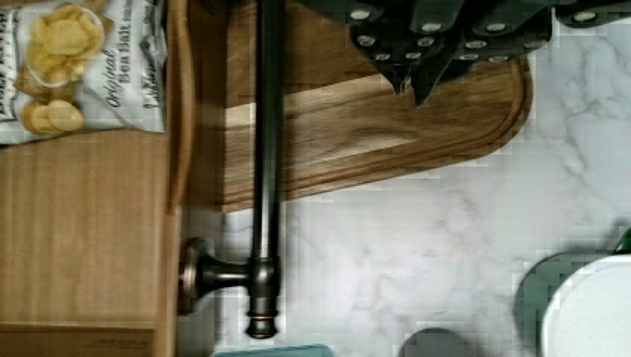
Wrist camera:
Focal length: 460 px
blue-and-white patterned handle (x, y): Not in view.
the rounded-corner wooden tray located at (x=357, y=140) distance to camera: 39.4 cm.
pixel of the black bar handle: (x=267, y=149)
